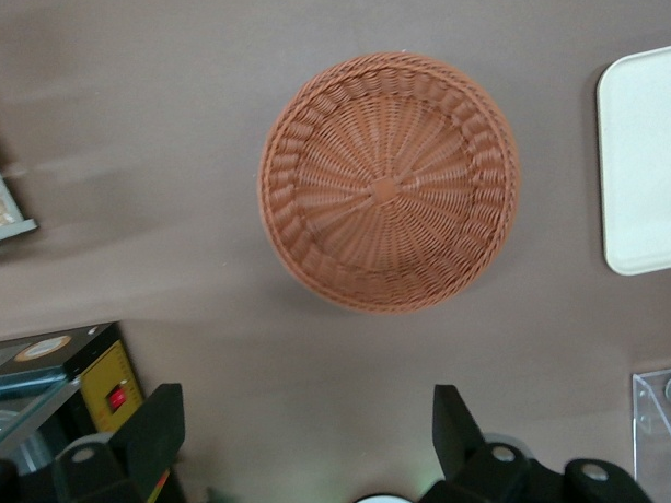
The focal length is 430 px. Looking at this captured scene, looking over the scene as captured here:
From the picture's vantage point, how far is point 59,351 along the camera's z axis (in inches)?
20.37

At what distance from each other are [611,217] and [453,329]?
24.5 centimetres

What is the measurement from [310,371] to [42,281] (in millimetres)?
387

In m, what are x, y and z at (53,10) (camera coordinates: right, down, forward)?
(-0.321, -0.274, 0.490)

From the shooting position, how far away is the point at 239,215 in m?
0.546

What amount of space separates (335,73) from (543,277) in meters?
0.368

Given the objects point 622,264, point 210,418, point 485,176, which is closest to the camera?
point 485,176

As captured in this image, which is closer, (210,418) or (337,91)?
(337,91)

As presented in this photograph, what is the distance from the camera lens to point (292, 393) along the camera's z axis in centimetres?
61.6

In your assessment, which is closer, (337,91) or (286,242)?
(337,91)

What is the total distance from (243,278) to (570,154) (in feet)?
1.447

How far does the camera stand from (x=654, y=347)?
0.574 metres

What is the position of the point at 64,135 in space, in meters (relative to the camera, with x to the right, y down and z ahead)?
(-0.334, -0.143, 0.526)

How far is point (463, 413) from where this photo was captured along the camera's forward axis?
12.4 centimetres

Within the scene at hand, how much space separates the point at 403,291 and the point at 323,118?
229 mm

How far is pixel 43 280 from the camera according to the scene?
58.1 cm

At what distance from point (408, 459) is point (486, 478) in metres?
0.613

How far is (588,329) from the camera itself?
0.571m

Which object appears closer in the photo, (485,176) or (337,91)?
(337,91)

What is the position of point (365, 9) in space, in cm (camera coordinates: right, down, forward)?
(3.3, -27.2, 47.5)

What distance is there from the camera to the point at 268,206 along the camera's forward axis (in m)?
0.484

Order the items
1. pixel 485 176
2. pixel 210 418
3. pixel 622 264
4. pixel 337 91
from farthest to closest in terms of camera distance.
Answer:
pixel 210 418, pixel 622 264, pixel 485 176, pixel 337 91

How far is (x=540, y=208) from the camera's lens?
0.528 meters
